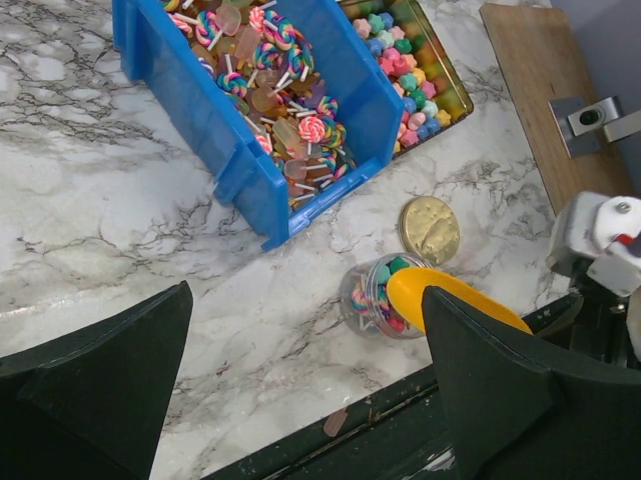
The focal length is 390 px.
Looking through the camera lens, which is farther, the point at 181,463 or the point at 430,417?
the point at 430,417

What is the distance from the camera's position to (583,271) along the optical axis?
0.185m

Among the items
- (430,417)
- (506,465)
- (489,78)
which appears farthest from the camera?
(489,78)

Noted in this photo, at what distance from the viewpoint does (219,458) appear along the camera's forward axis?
323 mm

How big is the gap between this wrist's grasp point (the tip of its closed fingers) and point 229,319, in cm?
21.9

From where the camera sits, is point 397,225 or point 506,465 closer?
point 506,465

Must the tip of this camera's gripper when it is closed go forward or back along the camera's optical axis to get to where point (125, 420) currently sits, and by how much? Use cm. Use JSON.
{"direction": "back", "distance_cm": 5.0}

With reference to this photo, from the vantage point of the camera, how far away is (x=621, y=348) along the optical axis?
20.3 cm

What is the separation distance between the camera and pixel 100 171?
32.5cm

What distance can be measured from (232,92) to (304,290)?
0.194 m

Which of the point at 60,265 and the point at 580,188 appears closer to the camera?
the point at 60,265

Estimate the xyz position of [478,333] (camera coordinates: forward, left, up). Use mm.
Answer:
(97, -38, -22)

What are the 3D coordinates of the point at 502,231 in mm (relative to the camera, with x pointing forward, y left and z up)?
(533, -243, 18)

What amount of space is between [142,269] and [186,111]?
0.442 ft

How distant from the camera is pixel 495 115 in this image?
0.576m

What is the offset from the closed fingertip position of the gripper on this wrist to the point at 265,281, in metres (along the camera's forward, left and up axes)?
(0.221, 0.048, -0.016)

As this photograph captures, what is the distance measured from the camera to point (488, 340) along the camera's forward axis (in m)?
0.092

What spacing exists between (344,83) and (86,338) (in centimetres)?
32.8

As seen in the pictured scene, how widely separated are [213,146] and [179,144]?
0.064 meters

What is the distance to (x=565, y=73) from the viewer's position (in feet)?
2.197

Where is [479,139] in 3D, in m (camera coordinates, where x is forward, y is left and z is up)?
(0.549, -0.218, 0.149)

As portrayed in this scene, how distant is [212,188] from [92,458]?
0.987ft

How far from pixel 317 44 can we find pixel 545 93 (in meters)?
0.459

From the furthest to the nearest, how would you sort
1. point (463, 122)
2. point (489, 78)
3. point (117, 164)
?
point (489, 78) → point (463, 122) → point (117, 164)

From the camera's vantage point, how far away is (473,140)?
1.781 ft

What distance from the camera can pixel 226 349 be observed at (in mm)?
342

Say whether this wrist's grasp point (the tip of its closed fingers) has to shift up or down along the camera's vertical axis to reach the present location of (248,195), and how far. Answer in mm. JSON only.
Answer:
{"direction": "up", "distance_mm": 59}
